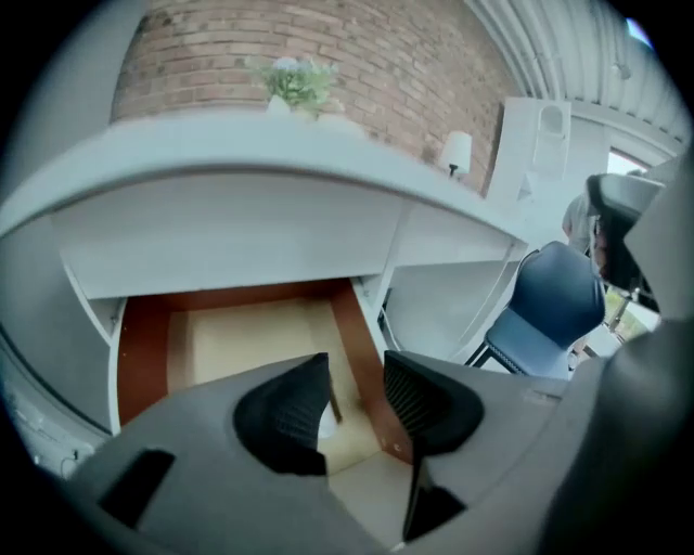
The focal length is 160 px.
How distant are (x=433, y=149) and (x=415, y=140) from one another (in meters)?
0.14

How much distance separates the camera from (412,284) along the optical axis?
801mm

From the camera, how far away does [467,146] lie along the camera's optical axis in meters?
0.54

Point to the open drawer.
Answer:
(251, 336)

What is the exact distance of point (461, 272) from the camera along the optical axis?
571 millimetres

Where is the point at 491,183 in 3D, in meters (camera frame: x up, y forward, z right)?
(0.764, 0.975, 1.154)

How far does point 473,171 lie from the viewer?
3.018ft

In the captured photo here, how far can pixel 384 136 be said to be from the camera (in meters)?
0.58

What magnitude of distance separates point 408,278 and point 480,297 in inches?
14.66

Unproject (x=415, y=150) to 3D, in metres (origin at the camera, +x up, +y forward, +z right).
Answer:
(0.644, 0.673, 0.333)

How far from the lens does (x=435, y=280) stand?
681mm

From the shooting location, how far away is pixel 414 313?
80.0 centimetres

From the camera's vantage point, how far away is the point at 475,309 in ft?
1.73
